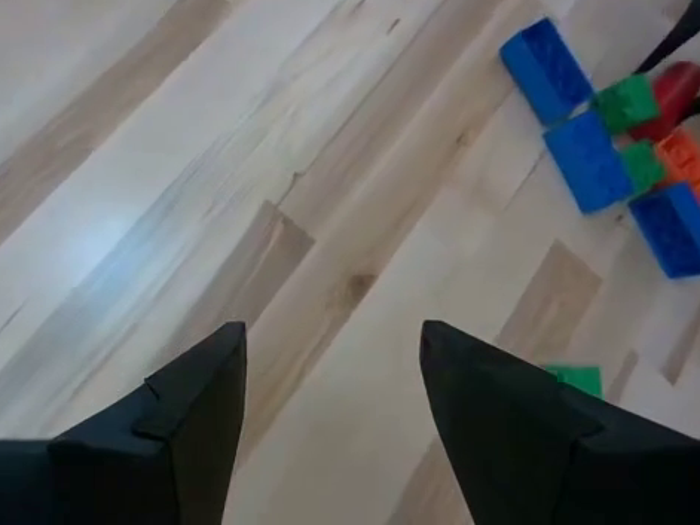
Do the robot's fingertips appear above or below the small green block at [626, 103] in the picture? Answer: below
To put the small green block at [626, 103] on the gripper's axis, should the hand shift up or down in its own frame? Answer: up
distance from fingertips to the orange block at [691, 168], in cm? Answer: about 37.5 cm
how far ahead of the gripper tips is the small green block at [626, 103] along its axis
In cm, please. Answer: about 25.9 cm
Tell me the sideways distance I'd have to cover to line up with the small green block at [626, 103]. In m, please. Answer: right by 0.228 m
